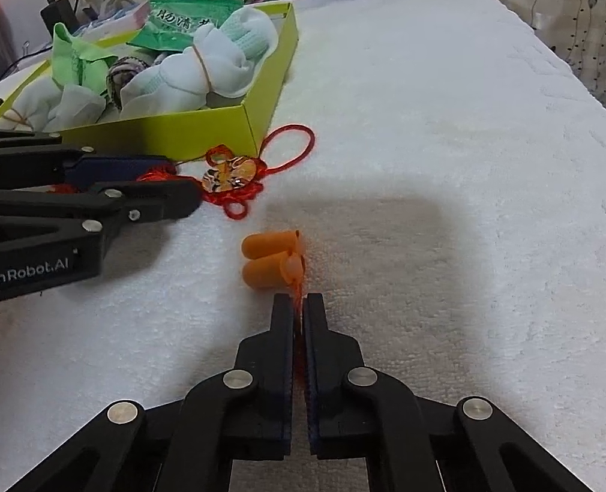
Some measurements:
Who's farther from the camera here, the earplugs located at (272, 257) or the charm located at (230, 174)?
The charm is the farther one.
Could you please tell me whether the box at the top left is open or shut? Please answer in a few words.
It is open
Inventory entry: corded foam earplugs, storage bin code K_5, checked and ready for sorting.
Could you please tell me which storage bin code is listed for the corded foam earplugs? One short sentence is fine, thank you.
The listed storage bin code is K_5.
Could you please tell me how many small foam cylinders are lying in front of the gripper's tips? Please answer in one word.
Two
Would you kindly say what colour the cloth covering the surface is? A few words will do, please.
It is white
